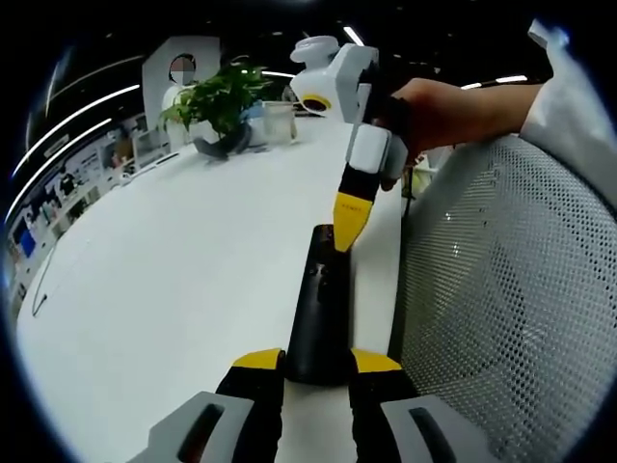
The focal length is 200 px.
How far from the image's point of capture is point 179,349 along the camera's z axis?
4.76 inches

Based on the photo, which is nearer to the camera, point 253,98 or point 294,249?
point 294,249

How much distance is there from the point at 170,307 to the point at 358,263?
0.617ft

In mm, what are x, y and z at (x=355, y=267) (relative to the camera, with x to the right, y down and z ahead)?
(34, 19, 188)

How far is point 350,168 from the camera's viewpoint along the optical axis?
13.2cm

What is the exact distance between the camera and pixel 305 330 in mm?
127

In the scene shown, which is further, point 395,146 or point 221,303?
point 221,303

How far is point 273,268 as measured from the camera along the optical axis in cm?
18.9

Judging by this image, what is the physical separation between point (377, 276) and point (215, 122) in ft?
2.061

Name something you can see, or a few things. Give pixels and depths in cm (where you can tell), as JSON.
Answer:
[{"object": "white table", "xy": [174, 251], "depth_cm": 21.0}, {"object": "clear cup", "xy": [280, 121]}, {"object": "black remote control", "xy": [323, 289], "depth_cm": 14.6}, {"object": "thin dark cable", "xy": [39, 289]}, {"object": "potted green plant", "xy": [222, 101], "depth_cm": 43.5}]

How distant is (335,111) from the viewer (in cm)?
15.8

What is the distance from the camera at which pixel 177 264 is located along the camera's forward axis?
19.2 centimetres

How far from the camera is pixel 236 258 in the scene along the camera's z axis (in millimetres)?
199

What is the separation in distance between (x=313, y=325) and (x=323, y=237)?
0.084 meters

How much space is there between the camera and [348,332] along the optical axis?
0.138 metres

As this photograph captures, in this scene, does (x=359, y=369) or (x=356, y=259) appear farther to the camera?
(x=356, y=259)

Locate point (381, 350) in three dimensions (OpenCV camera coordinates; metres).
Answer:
(0.044, 0.073, 0.127)

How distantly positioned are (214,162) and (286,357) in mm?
555
